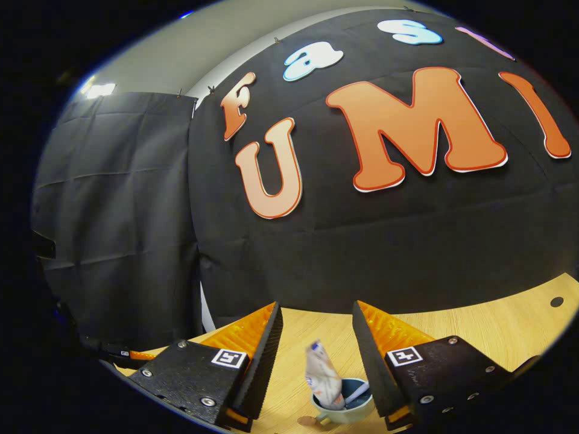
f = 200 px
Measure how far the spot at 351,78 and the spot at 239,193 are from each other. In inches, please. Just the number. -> 26.5
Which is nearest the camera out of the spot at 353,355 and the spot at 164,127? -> spot at 353,355
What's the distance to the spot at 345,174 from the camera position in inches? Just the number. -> 18.6
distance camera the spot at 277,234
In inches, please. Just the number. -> 27.5
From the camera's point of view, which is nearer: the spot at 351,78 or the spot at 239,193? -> spot at 351,78
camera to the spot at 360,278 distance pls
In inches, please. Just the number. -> 19.5
